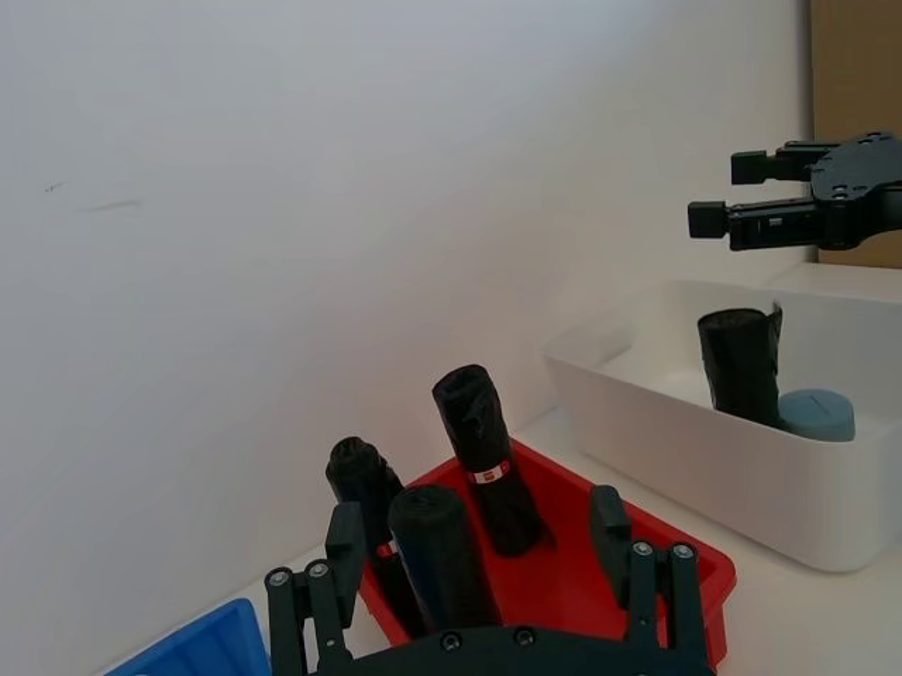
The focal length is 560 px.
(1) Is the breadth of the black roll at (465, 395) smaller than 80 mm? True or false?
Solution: True.
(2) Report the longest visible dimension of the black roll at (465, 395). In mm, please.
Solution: 156 mm.
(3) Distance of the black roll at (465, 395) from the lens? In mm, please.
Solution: 391 mm.
